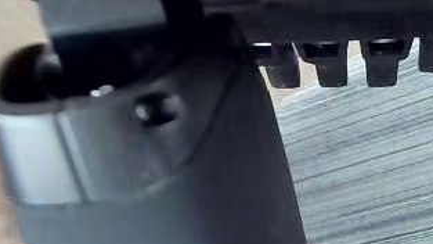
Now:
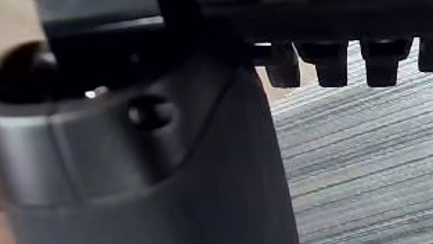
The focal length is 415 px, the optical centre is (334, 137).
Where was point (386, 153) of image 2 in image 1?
out of view
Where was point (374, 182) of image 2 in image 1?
out of view
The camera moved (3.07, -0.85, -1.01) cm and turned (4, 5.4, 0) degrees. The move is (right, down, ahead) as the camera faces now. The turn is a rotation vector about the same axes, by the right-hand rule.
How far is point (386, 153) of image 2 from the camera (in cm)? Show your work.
Same point in image 1: out of view, so can't triangulate
Depth ≈ 59.3 cm
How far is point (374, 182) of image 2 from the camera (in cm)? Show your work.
Same point in image 1: out of view, so can't triangulate
Depth ≈ 58.9 cm
